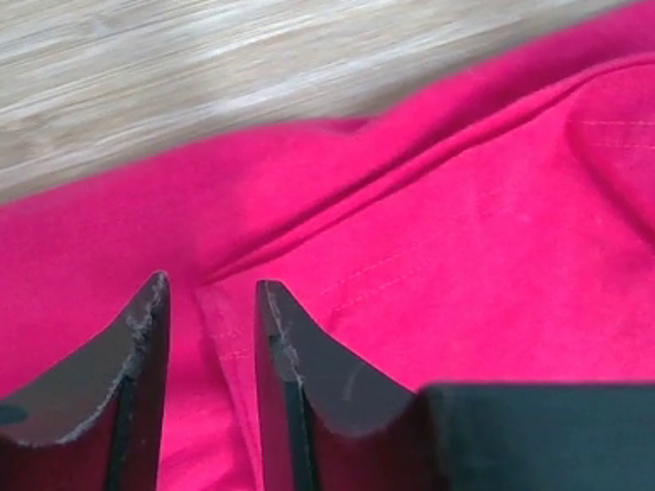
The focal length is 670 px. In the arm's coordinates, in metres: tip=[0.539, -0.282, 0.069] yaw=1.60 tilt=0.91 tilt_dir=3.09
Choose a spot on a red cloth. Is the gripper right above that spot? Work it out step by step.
Red cloth: pixel (554, 218)
Going straight down, the gripper lands at: (205, 284)
Error right in the picture ≈ 0.104 m
Error up in the picture ≈ 0.019 m
Picture right, in the arm's axes = (cos(yaw), sin(yaw)) = (cos(1.60), sin(1.60)) = (-0.029, 1.000)
Picture up, in the arm's axes = (-sin(yaw), cos(yaw)) = (-1.000, -0.029)
Move = error right * picture right + error up * picture up = 0.104 * (-0.029, 1.000) + 0.019 * (-1.000, -0.029) = (-0.022, 0.103) m
Target = tip + move = (0.539, -0.282) + (-0.022, 0.103) = (0.517, -0.179) m
Distance to move = sqrt((-0.022)^2 + 0.103^2) = 0.105 m
Lined up (within 0.02 m)? 0.105 >= 0.02, so no
